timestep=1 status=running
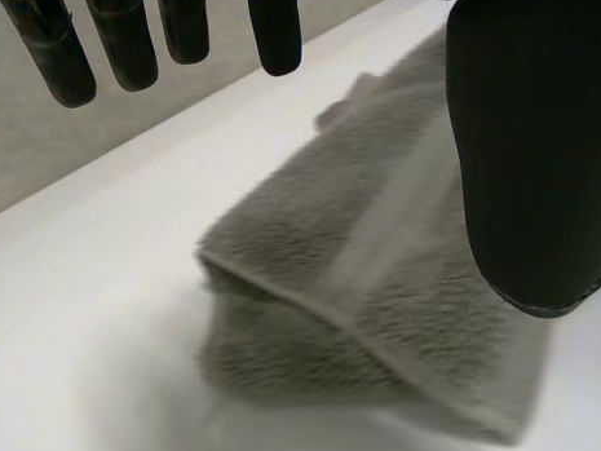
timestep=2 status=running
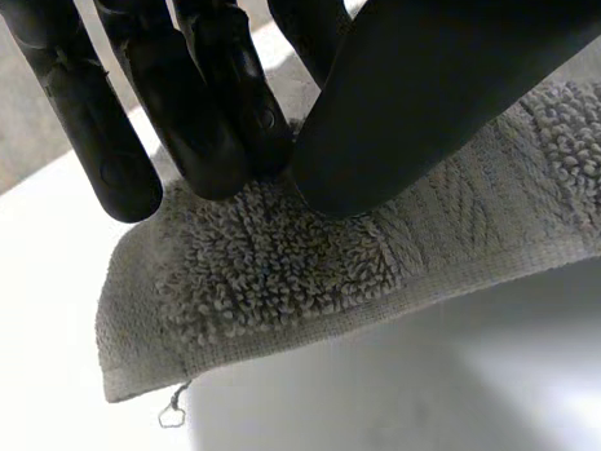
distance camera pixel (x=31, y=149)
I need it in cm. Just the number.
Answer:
60.1
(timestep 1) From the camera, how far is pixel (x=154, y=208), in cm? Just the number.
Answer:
41.9
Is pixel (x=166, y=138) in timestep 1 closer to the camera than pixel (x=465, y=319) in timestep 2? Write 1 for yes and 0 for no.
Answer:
0
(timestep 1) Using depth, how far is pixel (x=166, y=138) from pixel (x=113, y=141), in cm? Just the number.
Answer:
11.2
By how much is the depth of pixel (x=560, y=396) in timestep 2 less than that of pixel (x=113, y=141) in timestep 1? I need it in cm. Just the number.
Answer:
55.7
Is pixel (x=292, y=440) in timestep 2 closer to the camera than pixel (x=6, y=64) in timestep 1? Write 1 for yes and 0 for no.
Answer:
1
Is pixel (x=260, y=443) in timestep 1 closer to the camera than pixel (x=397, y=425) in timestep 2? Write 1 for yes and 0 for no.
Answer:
0
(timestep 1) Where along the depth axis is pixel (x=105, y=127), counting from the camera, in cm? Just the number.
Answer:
68.0
